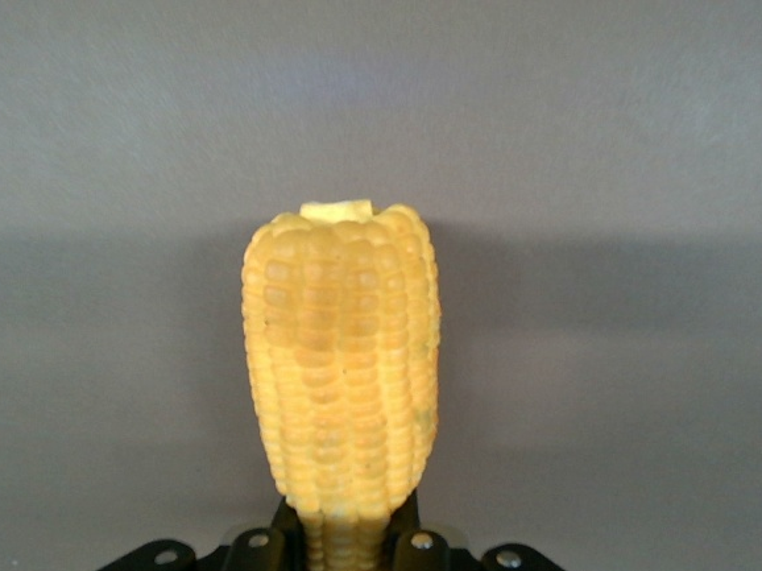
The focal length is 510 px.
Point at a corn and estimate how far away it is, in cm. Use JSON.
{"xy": [340, 293], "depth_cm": 11.1}
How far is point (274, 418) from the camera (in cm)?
12.1
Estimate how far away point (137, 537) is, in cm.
18.3
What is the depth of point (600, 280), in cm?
16.0
